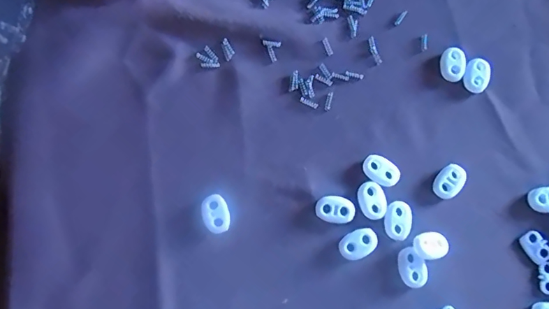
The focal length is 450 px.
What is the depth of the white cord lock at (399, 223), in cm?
26.3
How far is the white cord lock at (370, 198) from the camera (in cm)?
26.4
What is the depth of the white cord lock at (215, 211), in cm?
26.1
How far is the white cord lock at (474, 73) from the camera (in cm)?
28.6
